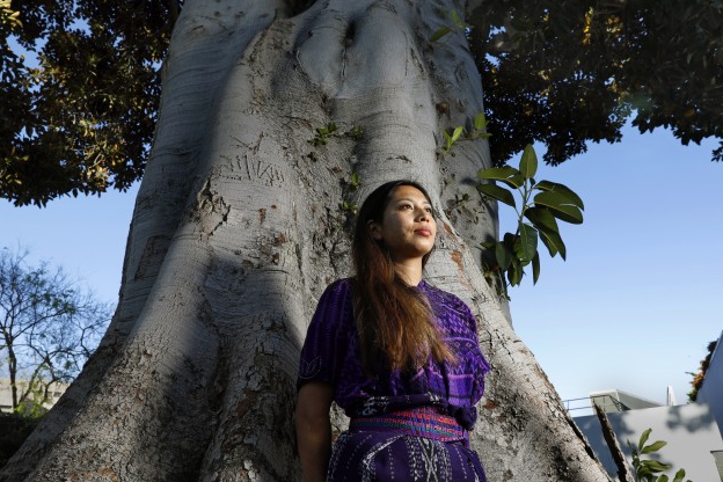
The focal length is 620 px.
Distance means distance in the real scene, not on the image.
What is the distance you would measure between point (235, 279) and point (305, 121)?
104 centimetres

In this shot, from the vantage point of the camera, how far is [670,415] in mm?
12013

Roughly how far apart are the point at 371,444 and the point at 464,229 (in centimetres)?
193

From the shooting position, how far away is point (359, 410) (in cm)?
153

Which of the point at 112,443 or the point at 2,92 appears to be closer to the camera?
the point at 112,443

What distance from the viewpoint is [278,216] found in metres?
2.50

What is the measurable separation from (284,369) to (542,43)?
279 inches

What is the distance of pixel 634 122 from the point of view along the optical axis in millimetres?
8604

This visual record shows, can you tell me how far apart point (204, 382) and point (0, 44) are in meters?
6.02

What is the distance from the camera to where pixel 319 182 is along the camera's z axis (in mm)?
2828

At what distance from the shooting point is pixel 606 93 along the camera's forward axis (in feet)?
29.0

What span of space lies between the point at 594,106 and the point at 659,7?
2.56 metres

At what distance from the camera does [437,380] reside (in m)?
1.55

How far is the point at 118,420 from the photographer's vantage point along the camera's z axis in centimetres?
180

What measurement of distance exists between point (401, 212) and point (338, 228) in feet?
2.89

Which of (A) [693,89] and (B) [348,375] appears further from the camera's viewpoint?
(A) [693,89]

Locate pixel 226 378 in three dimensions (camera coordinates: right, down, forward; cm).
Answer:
(-45, 45, 205)

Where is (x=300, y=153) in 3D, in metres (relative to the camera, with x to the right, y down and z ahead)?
(-0.28, -0.41, 2.88)

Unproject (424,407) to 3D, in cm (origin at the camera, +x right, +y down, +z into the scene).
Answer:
(15, 41, 152)

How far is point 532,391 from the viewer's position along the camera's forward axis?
2.12 metres

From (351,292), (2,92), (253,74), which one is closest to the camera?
(351,292)

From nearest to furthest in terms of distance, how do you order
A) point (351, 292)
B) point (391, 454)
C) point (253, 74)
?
1. point (391, 454)
2. point (351, 292)
3. point (253, 74)

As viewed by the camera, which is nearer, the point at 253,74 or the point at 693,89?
the point at 253,74
